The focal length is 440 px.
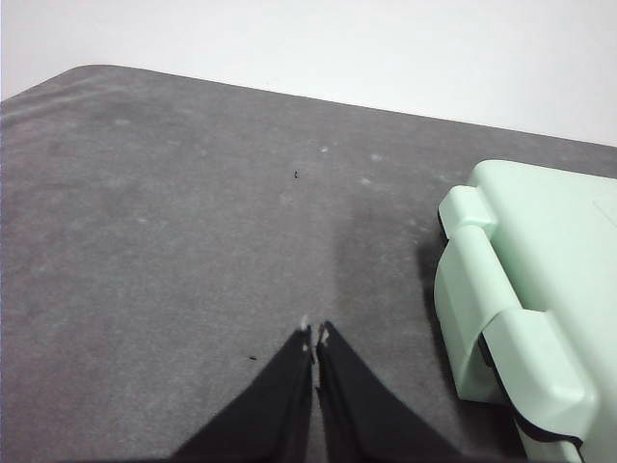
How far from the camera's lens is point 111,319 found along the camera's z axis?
0.27m

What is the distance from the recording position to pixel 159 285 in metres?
0.29

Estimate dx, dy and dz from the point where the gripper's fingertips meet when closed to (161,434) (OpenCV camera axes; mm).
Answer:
(-75, 68, 89)

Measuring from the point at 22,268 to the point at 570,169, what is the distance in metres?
0.63

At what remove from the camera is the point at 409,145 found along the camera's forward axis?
0.58 m

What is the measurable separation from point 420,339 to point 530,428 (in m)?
0.11

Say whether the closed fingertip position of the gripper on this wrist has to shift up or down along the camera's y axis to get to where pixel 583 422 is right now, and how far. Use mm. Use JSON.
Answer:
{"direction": "down", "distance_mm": 43}

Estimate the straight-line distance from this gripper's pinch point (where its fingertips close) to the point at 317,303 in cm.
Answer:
18.1

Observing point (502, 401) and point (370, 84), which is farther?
point (370, 84)

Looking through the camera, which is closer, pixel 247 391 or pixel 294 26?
pixel 247 391

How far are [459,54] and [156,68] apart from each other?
0.46 metres

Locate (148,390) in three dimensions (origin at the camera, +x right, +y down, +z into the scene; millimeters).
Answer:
(-87, 83, 230)

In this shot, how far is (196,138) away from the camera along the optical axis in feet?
1.64

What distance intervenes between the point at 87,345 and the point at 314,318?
13.5 centimetres

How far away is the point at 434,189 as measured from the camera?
0.48 m

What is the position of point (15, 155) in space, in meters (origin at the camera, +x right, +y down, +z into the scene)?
(-0.277, -0.071, 0.406)

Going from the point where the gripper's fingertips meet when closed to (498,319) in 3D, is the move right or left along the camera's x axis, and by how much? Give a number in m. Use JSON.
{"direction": "right", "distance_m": 0.085}

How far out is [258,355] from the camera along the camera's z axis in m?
0.26

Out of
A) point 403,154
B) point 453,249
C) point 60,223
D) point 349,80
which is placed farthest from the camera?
point 349,80

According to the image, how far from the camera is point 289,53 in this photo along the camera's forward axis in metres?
0.66

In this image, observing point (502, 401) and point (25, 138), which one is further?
point (25, 138)

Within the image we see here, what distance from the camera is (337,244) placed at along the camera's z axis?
14.38 inches

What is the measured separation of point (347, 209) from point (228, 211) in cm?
11.1

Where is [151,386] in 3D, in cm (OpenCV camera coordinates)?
(-8.7, 8.2, 23.3)

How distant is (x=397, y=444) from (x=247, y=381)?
0.19 meters

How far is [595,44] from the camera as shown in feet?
2.06

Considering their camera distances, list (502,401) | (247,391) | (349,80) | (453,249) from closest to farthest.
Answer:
(247,391), (502,401), (453,249), (349,80)
